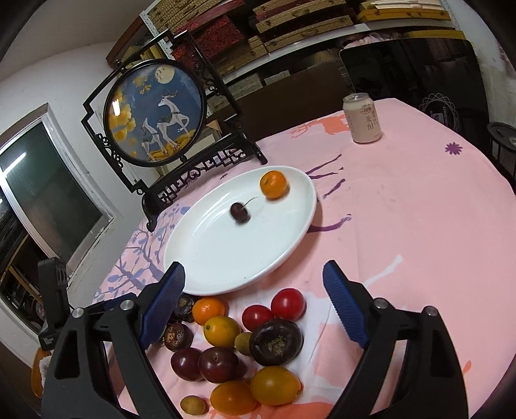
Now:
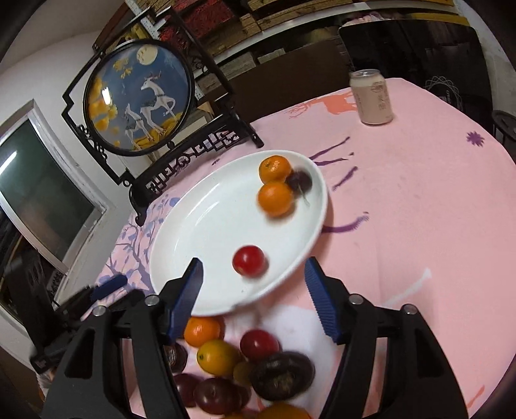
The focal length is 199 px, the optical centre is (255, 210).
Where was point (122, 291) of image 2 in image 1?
[132, 287]
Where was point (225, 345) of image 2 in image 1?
[228, 319]
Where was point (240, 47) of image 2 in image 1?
[247, 68]
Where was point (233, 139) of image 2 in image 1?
[240, 156]
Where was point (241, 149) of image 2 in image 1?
[247, 165]
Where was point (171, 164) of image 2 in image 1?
[183, 177]
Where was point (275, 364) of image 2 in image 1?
[268, 328]
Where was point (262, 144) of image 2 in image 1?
[266, 161]
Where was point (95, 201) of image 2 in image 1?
[103, 210]
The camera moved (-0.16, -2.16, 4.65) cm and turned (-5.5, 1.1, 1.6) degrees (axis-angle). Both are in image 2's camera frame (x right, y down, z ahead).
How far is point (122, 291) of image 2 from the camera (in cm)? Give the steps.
Match in image 1: (132, 287)
Lens distortion: too large to triangulate
Depth ≈ 30.8 cm
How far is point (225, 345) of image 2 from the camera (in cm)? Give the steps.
Match in image 1: (228, 319)
Lens distortion: too large to triangulate
Depth ≈ 13.5 cm
